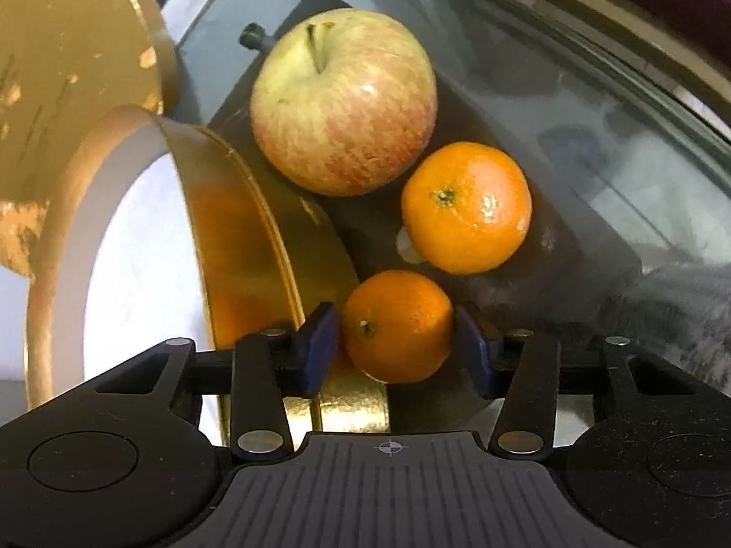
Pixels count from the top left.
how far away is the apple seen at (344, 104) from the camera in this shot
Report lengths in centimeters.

The depth is 14.6 centimeters.

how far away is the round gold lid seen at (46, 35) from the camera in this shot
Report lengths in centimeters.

The depth is 26.2 centimeters.

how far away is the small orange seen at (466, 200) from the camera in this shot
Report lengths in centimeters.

The depth is 14.3 centimeters.

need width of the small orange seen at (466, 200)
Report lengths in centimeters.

The small orange seen at (466, 200): about 4.4 centimeters.

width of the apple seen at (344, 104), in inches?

About 2.8 inches, judging by the image.

